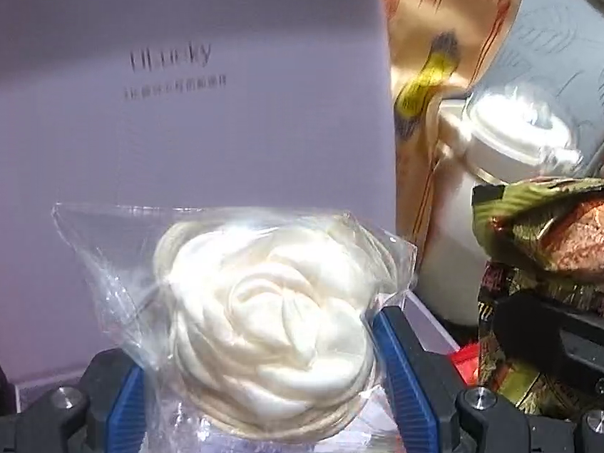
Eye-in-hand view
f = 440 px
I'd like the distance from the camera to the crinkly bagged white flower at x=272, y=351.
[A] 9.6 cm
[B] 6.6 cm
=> A
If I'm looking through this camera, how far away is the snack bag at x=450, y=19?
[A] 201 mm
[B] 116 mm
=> A
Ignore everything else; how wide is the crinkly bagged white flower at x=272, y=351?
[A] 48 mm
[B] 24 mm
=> A
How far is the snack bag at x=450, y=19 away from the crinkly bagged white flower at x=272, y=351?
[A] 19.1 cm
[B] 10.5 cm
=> A
